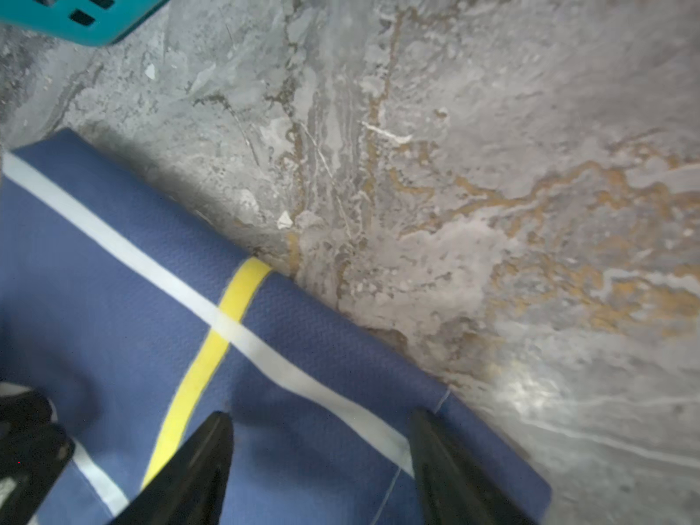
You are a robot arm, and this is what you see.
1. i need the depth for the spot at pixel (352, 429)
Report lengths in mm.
Somewhere near 102 mm.
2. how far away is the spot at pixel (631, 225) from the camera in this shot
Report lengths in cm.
Maybe 8.7 cm.
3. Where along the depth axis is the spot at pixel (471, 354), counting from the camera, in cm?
About 9.8 cm.
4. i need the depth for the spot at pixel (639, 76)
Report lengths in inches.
That's 3.4 in.
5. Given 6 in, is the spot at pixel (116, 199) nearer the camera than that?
yes
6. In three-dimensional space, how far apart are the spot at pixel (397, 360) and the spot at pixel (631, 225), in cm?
7.5 cm
